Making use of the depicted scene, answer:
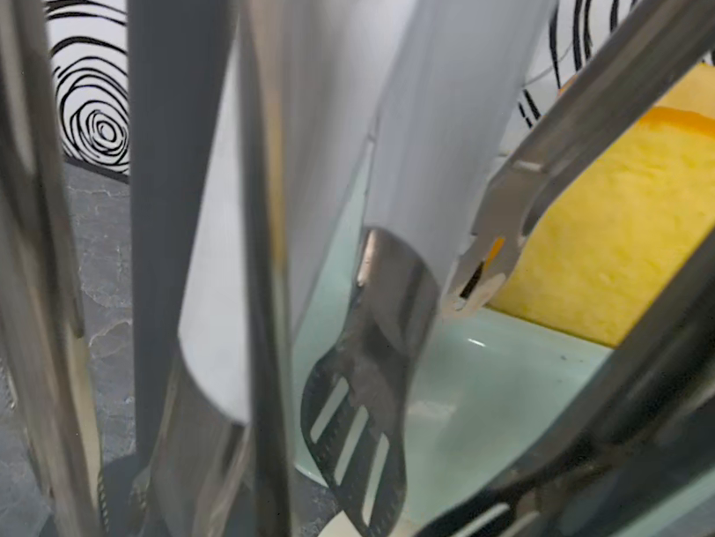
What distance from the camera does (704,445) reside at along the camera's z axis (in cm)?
9.7

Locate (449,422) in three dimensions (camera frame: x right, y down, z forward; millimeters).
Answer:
(40, 69, 293)

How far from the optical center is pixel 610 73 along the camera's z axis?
14.0cm

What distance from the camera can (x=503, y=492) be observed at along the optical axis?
144mm

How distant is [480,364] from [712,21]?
0.164 m

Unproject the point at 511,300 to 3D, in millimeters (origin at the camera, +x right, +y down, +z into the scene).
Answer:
(67, 14, 290)

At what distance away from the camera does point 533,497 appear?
0.141m

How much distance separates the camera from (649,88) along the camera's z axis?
143mm

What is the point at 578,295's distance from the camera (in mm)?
284

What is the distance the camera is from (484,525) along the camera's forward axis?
14.9 cm

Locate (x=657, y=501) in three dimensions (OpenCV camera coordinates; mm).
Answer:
(46, 35, 105)

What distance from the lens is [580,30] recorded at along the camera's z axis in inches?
16.06

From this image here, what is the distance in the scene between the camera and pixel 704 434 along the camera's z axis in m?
0.098
